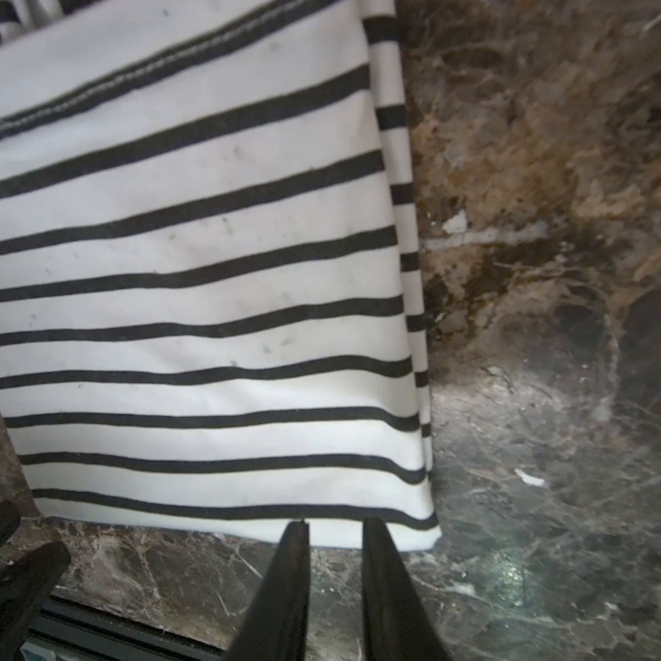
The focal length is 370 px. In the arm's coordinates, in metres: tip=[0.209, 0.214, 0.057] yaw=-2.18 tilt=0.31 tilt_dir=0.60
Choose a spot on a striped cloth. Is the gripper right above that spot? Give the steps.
Striped cloth: at (147, 180)
Going straight down, the gripper lands at: (375, 426)
Error right in the picture ≈ -0.075 m
Error up in the picture ≈ 0.080 m
Picture right, in the arm's axes = (cos(yaw), sin(yaw)) = (cos(-2.18), sin(-2.18)) = (-0.572, -0.820)
Picture up, in the arm's axes = (-sin(yaw), cos(yaw)) = (0.820, -0.572)
Move = error right × picture right + error up × picture up = -0.075 × (-0.572, -0.820) + 0.080 × (0.820, -0.572) = (0.108, 0.016) m
New position = tip + move = (0.209, 0.214) + (0.108, 0.016) = (0.317, 0.230) m
Distance to move = √(0.108² + 0.016²) = 0.109 m
Lined up (within 0.02 m)? 0.109 ≥ 0.02, so no
